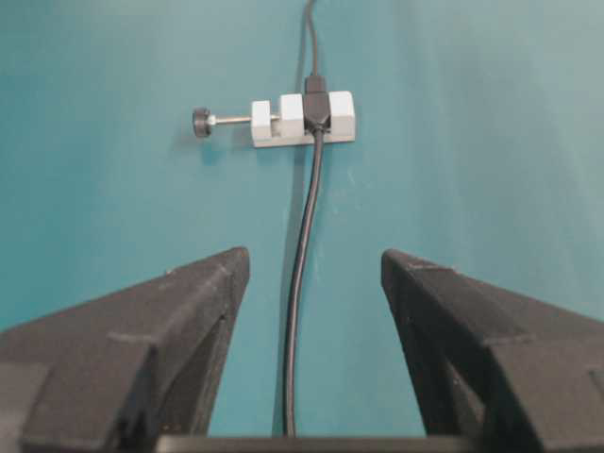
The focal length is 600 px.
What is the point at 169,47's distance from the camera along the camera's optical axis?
0.41m

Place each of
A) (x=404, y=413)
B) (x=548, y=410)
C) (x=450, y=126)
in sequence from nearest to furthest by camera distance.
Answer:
1. (x=548, y=410)
2. (x=404, y=413)
3. (x=450, y=126)

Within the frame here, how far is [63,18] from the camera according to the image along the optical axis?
444 millimetres

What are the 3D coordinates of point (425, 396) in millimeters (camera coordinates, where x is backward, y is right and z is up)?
(-125, 28, -37)

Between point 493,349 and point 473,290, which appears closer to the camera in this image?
point 493,349

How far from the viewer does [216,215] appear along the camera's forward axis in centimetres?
31.1

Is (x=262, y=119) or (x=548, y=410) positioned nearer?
(x=548, y=410)

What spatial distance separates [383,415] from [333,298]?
5.8 centimetres

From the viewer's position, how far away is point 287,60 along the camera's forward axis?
39.1cm

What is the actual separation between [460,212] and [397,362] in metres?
0.09

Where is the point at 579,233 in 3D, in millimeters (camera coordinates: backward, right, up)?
(-291, 140, -6)

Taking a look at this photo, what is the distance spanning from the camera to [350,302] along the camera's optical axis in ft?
0.91

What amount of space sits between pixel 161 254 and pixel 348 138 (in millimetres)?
117

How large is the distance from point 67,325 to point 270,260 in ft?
0.69

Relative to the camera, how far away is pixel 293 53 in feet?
1.30

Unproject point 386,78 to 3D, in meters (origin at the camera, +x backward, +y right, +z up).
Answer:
(-0.373, 0.059, 0.089)

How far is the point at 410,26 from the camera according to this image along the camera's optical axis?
407mm

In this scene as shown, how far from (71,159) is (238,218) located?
112mm

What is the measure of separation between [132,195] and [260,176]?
7.0 centimetres

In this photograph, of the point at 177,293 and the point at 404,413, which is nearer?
the point at 177,293

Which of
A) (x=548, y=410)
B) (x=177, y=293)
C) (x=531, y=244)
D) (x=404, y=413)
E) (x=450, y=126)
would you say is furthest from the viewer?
(x=450, y=126)

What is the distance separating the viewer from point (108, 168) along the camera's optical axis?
33.8cm

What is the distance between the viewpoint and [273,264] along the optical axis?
11.45 inches
